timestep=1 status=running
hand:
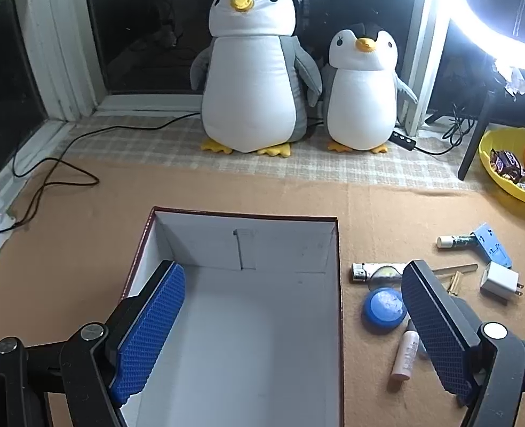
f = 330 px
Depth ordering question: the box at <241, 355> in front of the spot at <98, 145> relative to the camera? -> Yes
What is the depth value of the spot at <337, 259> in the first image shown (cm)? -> 29.0 cm
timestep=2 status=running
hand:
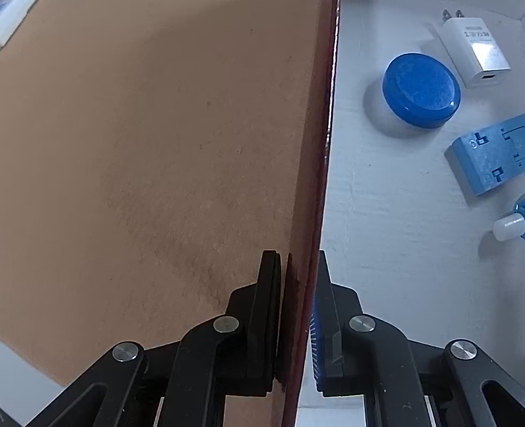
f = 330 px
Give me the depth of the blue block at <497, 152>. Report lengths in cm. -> 16.0 cm
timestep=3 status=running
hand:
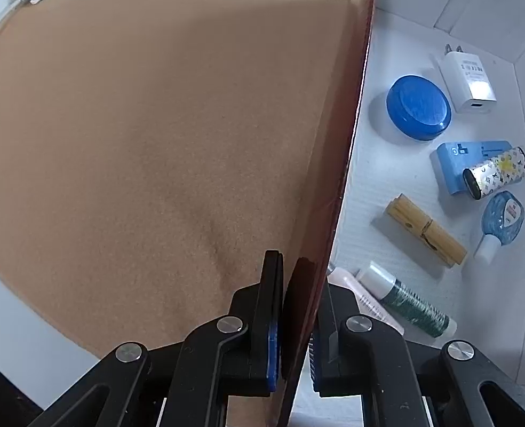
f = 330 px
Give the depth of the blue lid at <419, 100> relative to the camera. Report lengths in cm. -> 19.8 cm
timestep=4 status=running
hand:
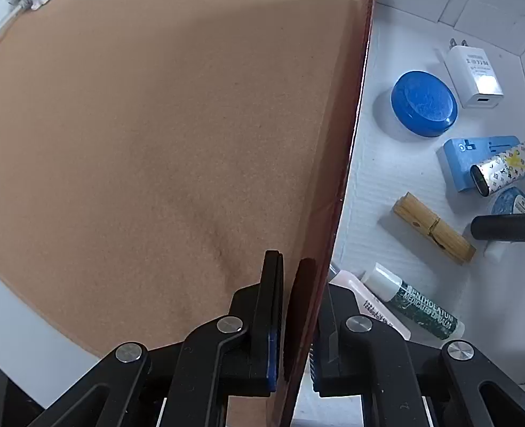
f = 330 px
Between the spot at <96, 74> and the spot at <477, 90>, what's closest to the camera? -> The spot at <477, 90>
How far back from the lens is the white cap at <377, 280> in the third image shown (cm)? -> 16.2 cm
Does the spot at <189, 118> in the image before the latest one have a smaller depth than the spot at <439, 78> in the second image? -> No
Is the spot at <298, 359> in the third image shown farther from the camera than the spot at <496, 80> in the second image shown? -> No
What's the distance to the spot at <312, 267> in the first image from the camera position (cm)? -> 38.2 cm
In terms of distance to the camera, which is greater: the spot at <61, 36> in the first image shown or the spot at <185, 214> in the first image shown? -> The spot at <61, 36> in the first image shown
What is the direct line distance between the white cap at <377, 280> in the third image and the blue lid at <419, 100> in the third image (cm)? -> 12.8 cm
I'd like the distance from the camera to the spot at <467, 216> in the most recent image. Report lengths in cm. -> 18.9 cm
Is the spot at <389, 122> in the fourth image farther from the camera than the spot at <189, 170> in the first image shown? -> No
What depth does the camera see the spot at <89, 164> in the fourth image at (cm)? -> 20.1 cm
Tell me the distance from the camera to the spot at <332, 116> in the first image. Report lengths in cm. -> 50.6 cm
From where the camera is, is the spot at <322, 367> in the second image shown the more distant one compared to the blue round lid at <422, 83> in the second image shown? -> No
